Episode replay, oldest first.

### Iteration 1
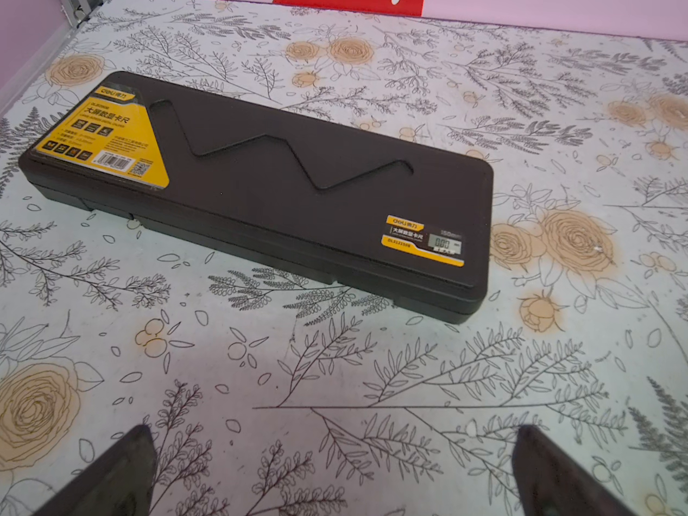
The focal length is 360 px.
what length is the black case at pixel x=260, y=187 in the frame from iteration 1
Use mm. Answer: 243 millimeters

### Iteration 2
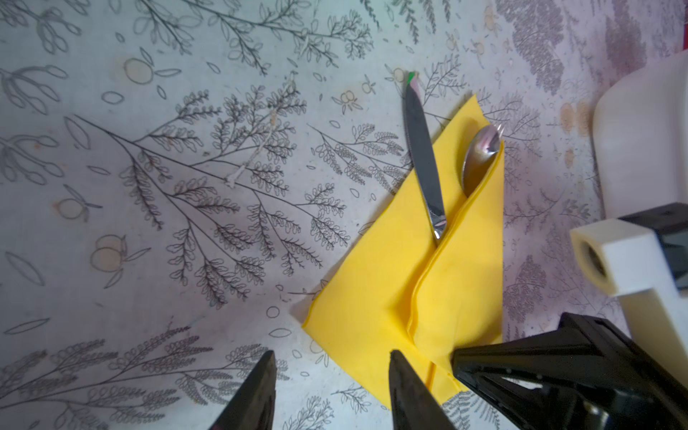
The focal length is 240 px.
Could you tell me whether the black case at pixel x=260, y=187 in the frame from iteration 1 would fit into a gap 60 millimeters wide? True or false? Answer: false
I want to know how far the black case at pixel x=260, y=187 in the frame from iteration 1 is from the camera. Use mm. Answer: 186 millimeters
